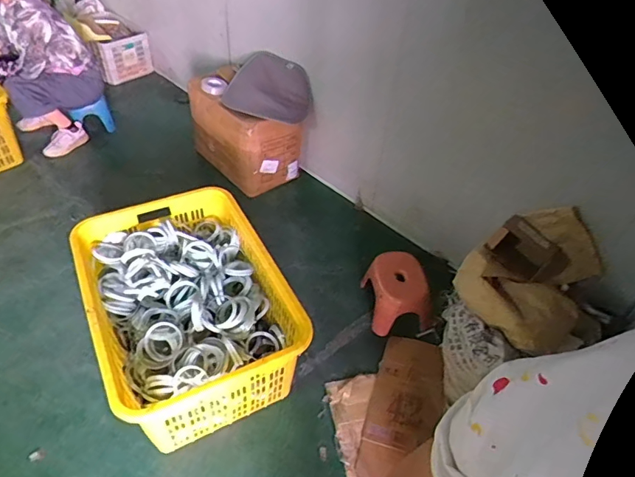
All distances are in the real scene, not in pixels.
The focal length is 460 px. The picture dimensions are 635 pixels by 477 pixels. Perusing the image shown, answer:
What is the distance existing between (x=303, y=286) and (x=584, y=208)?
973 millimetres

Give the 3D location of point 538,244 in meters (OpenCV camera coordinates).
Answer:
(0.694, 0.017, 1.451)

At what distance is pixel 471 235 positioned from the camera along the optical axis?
1777mm

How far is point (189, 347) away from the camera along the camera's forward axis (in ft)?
4.632

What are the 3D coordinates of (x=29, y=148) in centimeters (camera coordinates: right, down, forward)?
(-136.2, -42.3, 217.8)

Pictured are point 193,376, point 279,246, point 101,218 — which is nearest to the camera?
point 193,376

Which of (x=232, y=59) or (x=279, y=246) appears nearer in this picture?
(x=279, y=246)

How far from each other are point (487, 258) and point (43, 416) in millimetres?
1476

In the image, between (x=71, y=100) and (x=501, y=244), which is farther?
(x=71, y=100)

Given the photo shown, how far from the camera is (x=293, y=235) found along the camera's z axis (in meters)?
1.895

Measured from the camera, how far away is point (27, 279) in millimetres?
1795

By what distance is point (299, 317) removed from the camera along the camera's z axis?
1.342 meters

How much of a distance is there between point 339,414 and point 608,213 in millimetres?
1047

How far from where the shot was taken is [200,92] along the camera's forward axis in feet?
6.623

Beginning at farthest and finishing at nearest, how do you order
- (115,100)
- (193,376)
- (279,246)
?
(115,100), (279,246), (193,376)

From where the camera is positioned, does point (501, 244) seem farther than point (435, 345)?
No

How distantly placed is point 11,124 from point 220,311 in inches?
56.29

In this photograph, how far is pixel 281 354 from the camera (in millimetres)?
1251

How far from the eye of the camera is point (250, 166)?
1989mm

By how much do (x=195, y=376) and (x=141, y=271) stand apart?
39.6 centimetres

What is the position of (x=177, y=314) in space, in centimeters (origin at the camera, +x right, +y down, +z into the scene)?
(-44.5, 24.3, 146.5)

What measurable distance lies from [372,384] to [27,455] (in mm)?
1068

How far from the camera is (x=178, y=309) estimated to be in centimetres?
146.8
